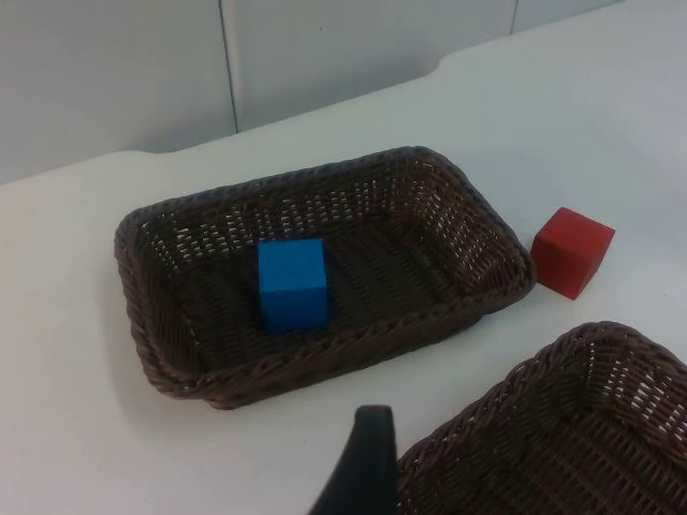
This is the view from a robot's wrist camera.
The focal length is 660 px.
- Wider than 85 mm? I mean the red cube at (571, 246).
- no
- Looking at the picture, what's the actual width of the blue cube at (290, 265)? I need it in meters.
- Side to side, the width of the blue cube at (290, 265) is about 0.048 m.
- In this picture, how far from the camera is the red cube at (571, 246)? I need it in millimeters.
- Looking through the camera, the red cube at (571, 246) is about 542 mm away.
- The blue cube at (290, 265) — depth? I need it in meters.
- The blue cube at (290, 265) sits 0.492 m from the camera.
